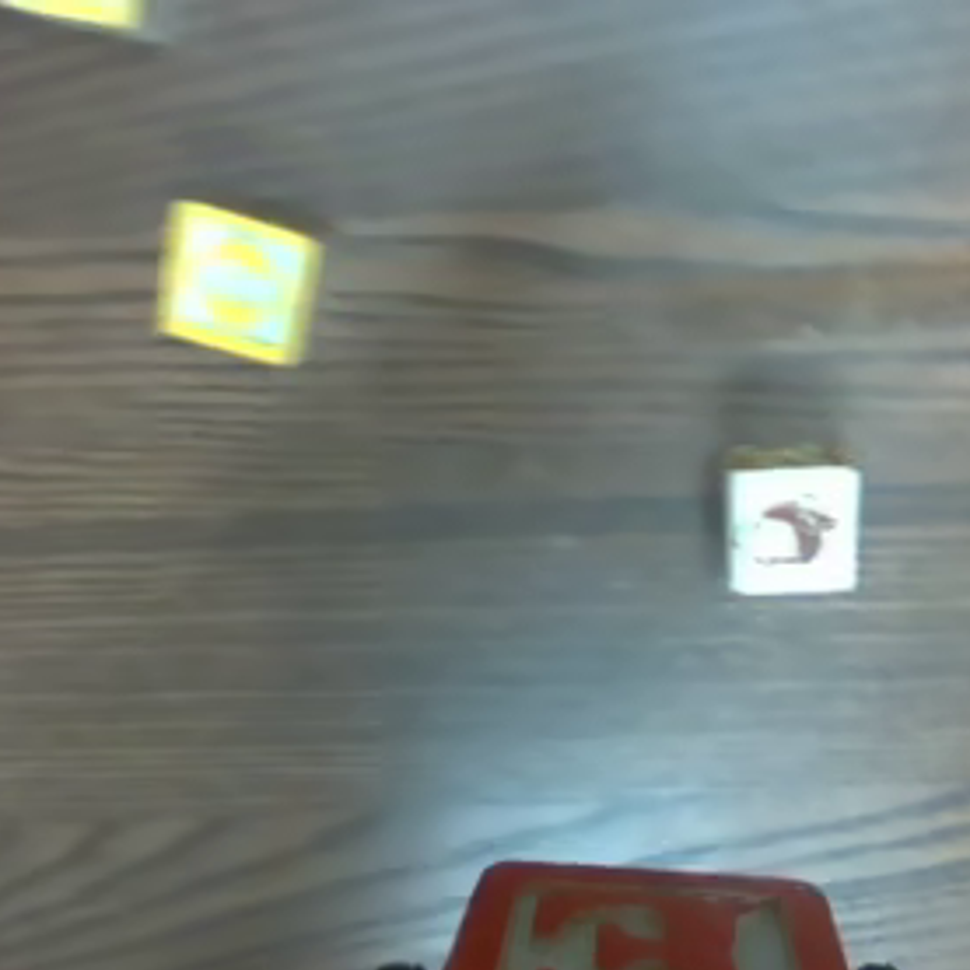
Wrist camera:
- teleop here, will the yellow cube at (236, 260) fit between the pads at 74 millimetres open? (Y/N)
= Y
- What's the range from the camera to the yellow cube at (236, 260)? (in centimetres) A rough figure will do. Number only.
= 25
